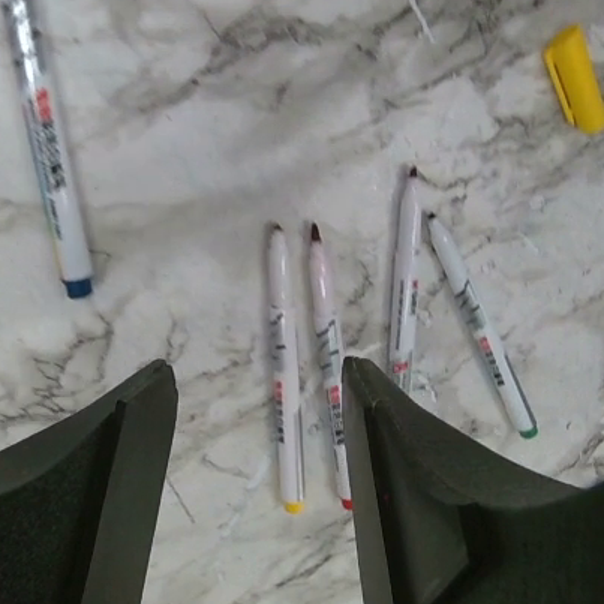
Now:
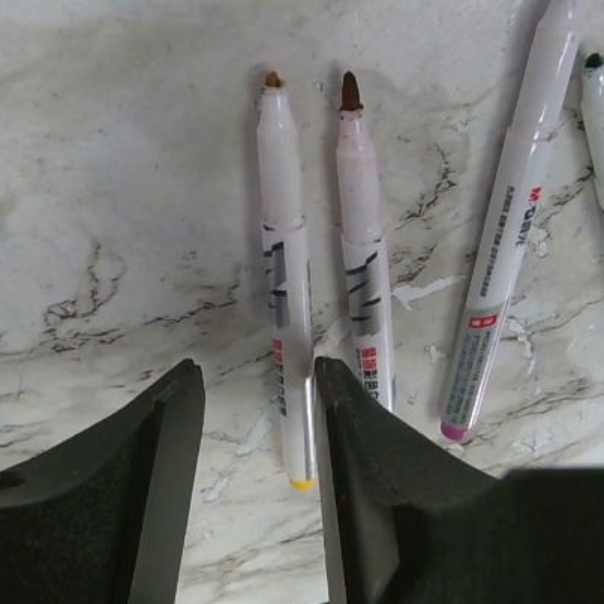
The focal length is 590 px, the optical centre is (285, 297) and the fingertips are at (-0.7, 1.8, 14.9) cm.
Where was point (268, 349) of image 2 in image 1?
[270, 395]
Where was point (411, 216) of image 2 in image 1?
[350, 303]
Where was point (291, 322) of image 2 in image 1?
[288, 367]
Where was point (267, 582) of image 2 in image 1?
out of view
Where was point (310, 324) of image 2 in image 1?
[298, 371]
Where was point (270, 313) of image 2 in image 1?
[274, 364]
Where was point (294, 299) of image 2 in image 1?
[289, 350]
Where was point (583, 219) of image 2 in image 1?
[447, 304]
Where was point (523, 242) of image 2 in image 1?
[414, 313]
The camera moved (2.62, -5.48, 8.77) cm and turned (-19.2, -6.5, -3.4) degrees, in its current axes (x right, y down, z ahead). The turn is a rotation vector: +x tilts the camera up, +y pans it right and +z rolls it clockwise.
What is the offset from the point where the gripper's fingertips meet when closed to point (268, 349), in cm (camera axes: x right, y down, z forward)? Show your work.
In image 1: (270, 395)
Lens distortion: small
With the camera's turn undone = (270, 395) rotated by (19.2, 6.5, 3.4) degrees = (338, 196)
Parallax in y = 196 - 349 = -153 px
Pixels from centre = 196 - 297 = -101 px
Depth = (focal length * move down - pixels from centre * move ahead) / parallax = (590 * (-5.48) - (-101) * 8.77) / (-153) = (-3233.2 - (-885.77)) / (-153) = -2347.43 / (-153) = 15.3 cm
Right of the camera = (x - centre x) * depth / focal length = (268 - 285) * 15.3 / 590 = -0.4 cm
Down from the camera = (y - centre y) * depth / focal length = (349 - 297) * 15.3 / 590 = 1.3 cm
From the fingertips = (right, down, depth) - fingertips = (-0.4, 1.3, 15.3) - (-0.7, 1.8, 14.9) = (0.3, -0.5, 0.4) cm
Between the fingers? maybe
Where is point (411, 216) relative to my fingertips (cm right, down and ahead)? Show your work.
In image 1: (350, 303)
Lens distortion: small
With the camera's turn undone = (350, 303) rotated by (19.2, 6.5, 3.4) degrees = (431, 103)
Parallax in y = 103 - 216 = -113 px
Pixels from centre = 103 - 297 = -194 px
Depth = (focal length * move down - pixels from centre * move ahead) / parallax = (590 * (-5.48) - (-194) * 8.77) / (-113) = (-3233.2 - (-1701.38)) / (-113) = -1531.82 / (-113) = 13.6 cm
Right of the camera = (x - centre x) * depth / focal length = (411 - 285) * 13.6 / 590 = 2.9 cm
Down from the camera = (y - centre y) * depth / focal length = (216 - 297) * 13.6 / 590 = -1.9 cm
From the fingertips = (right, down, depth) - fingertips = (2.9, -1.9, 13.6) - (-0.7, 1.8, 14.9) = (3.6, -3.7, -1.3) cm
Between the fingers? no
